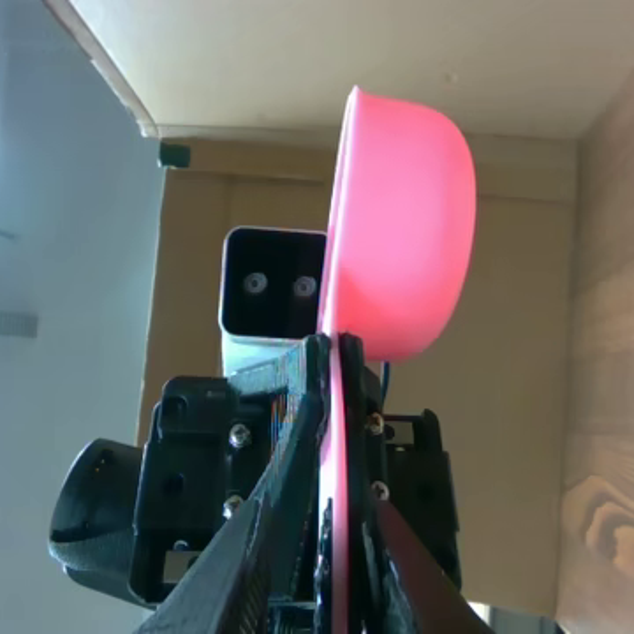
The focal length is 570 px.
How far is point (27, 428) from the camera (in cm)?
245.6
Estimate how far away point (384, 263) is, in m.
0.133
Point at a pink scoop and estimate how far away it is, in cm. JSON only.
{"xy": [404, 191], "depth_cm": 13.4}
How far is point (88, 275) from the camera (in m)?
2.457
